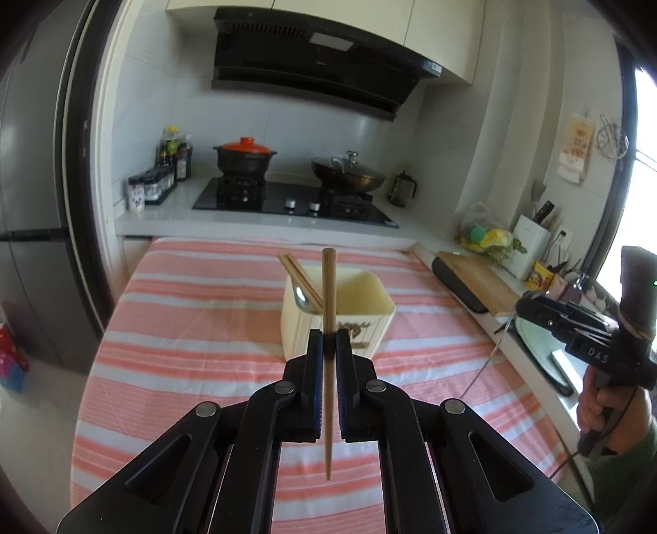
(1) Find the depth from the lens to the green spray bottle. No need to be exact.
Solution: I don't see any green spray bottle in this image.
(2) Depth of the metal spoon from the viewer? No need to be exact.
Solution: 15 inches
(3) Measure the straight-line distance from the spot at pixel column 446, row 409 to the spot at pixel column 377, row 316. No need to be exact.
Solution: 12 inches
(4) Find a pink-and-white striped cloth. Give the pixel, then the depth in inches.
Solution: column 185, row 329, 16 inches
